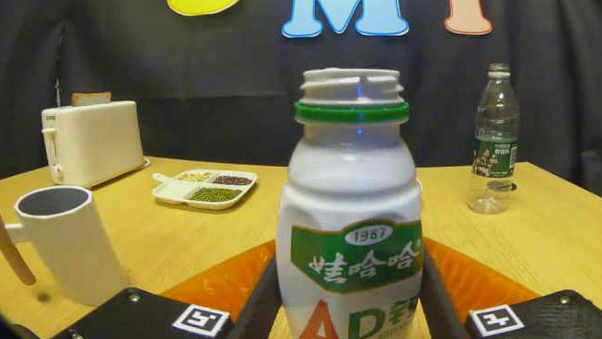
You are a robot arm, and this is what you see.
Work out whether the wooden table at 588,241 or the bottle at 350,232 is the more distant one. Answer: the wooden table
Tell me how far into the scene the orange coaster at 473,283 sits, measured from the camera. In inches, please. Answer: 3.7 inches
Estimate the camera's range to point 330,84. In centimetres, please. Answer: 8.7 centimetres
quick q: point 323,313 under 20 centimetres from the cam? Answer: yes
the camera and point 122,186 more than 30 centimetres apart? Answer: yes
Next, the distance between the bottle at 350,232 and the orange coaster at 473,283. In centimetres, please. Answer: 5.7 centimetres
